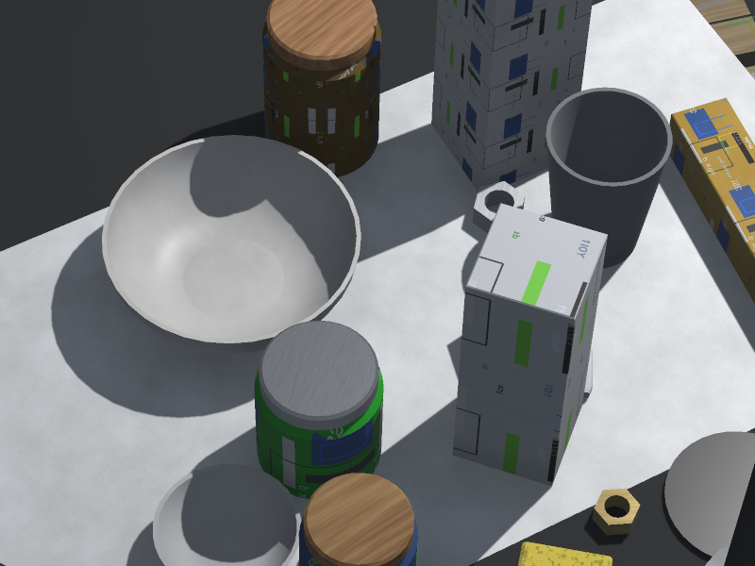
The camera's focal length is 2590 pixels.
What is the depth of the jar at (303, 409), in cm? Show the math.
Physical size ≈ 7.9 cm
Endpoints: (255, 409), (382, 409)
Apparent size = 382 − 255 = 127 px
Distance = focal length × physical size / apparent size = 2590 × 7.9 / 127 = 161.1 cm
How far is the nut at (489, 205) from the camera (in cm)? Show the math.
Physical size ≈ 3.6 cm
Endpoints: (472, 217), (515, 188)
Apparent size = √((515 − 472)² + (217 − 188)²) = 52 px
Distance = focal length × physical size / apparent size = 2590 × 3.6 / 52 = 179.3 cm
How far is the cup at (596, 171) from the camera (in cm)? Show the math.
Physical size ≈ 7.6 cm
Endpoints: (548, 153), (654, 193)
Apparent size = √((654 − 548)² + (193 − 153)²) = 113 px
Distance = focal length × physical size / apparent size = 2590 × 7.6 / 113 = 174.2 cm
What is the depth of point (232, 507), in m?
1.645
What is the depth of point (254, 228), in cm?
177.4
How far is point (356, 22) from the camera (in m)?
1.717
